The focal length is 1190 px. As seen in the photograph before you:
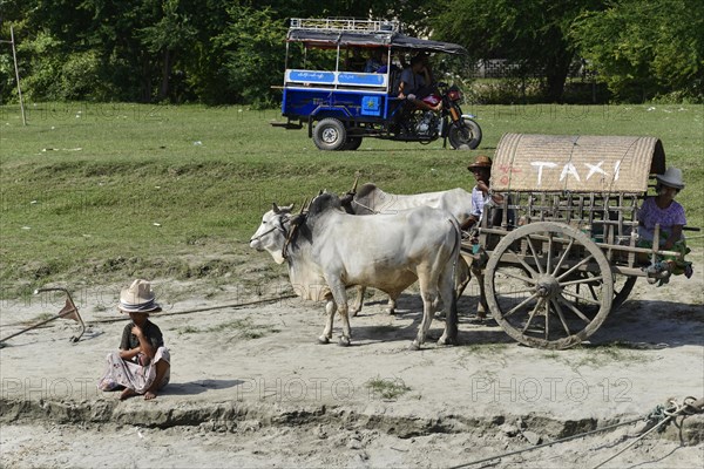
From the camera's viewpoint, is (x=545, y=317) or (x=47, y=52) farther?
(x=47, y=52)

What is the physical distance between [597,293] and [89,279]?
19.1 ft

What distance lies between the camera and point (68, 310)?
37.9ft

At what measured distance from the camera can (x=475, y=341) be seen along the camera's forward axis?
11398 millimetres

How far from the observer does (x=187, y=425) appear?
31.3 ft

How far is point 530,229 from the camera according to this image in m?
10.8

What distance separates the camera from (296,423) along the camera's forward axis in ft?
31.0

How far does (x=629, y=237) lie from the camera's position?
10703 millimetres

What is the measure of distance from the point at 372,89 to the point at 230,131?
5.48 metres

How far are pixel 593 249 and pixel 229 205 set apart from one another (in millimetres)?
7343

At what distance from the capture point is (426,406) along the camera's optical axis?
9.46 metres

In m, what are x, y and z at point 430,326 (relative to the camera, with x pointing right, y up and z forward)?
(0.75, -0.89, 11.39)

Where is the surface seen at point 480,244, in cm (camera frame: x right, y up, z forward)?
(123, -10, 1138)

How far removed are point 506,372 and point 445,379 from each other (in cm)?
56

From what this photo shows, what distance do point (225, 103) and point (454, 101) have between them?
57.0ft

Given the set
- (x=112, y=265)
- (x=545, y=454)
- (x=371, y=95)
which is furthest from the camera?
(x=371, y=95)

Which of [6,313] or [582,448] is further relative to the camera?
[6,313]

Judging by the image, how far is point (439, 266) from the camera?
36.3 feet

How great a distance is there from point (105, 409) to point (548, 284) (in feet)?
13.5

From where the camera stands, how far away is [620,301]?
12.1 meters

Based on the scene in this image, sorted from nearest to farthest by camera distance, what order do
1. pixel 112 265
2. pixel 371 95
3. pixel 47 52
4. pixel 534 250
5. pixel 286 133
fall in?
pixel 534 250, pixel 112 265, pixel 371 95, pixel 286 133, pixel 47 52

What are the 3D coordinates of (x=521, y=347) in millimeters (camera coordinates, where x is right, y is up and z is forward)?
(1578, -1054, 11031)

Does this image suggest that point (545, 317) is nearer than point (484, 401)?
No
